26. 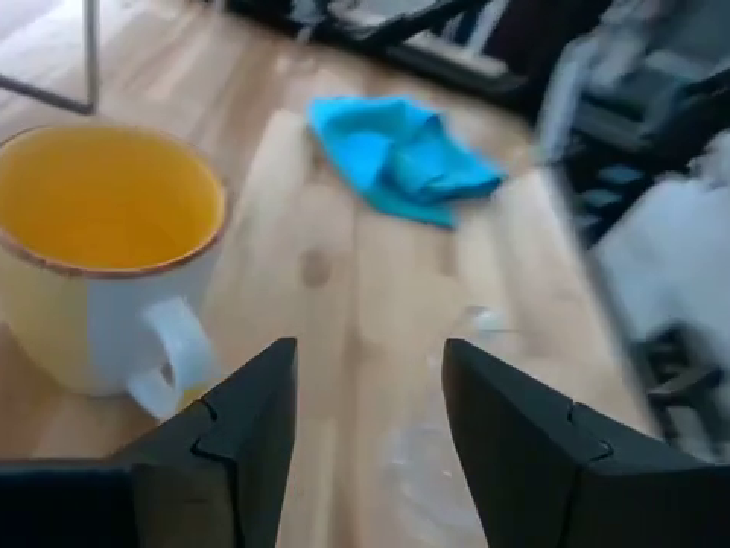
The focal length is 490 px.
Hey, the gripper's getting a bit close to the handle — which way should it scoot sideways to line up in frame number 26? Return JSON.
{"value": "left"}

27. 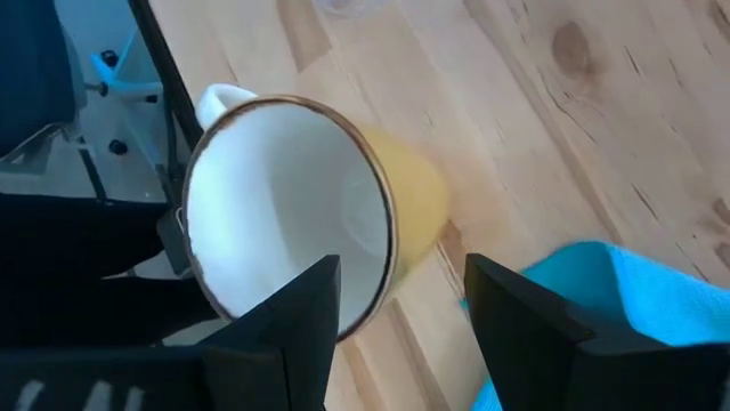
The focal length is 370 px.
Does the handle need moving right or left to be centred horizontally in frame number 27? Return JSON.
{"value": "right"}

